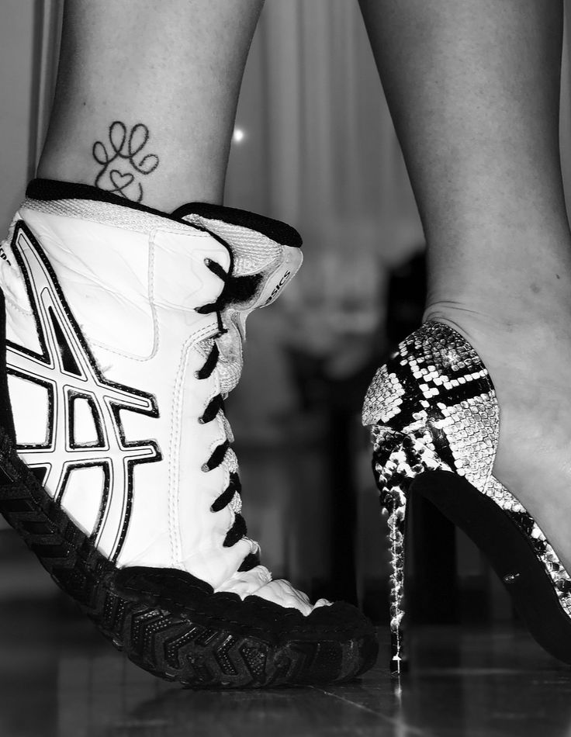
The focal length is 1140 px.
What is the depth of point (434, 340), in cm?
56.3
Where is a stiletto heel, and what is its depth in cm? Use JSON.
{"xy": [394, 505], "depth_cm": 54.8}
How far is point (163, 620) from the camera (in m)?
0.470
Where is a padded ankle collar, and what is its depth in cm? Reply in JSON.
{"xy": [177, 214], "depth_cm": 51.0}
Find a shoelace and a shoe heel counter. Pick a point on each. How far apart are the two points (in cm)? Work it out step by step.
Shoelace: at (212, 414), depth ≈ 53.3 cm
Shoe heel counter: at (439, 399), depth ≈ 54.6 cm
Gap across the image ≈ 10.9 cm
Depth gap = 54.6 - 53.3 = 1.3 cm
Straight-line distance = sqrt(gap across the image^2 + depth gap^2) = sqrt(10.9^2 + 1.3^2) = 11.0 cm
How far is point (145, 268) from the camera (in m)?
0.507
